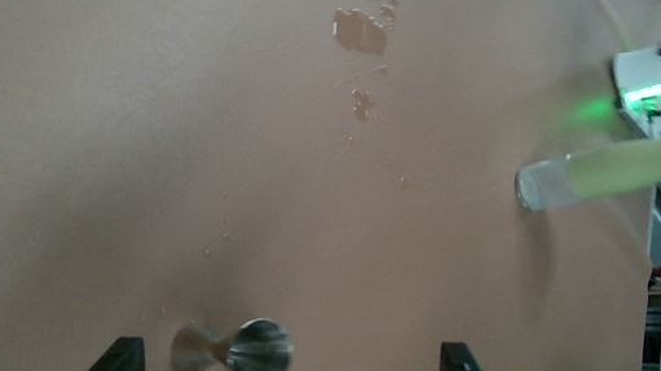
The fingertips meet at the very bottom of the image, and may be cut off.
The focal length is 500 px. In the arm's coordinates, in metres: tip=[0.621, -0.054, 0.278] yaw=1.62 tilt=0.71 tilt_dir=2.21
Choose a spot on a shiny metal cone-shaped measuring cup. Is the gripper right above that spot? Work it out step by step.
Shiny metal cone-shaped measuring cup: at (256, 353)
Where the gripper would land: (102, 345)
Offset right in the image ~ 0.076 m
Offset up in the image ~ -0.005 m
Image right, in the arm's axes = (cos(yaw), sin(yaw)) = (cos(1.62), sin(1.62)) = (-0.049, 0.999)
Image up, in the arm's axes = (-sin(yaw), cos(yaw)) = (-0.999, -0.049)
Move = offset right * image right + offset up * image up = 0.076 * (-0.049, 0.999) + (-0.005) * (-0.999, -0.049) = (0.001, 0.076) m
Target = tip + move = (0.621, -0.054) + (0.001, 0.076) = (0.622, 0.022) m
Distance to move = sqrt(0.001**2 + 0.076**2) = 0.076 m
Lined up (within 0.02 m)? 0.076 >= 0.02, so no
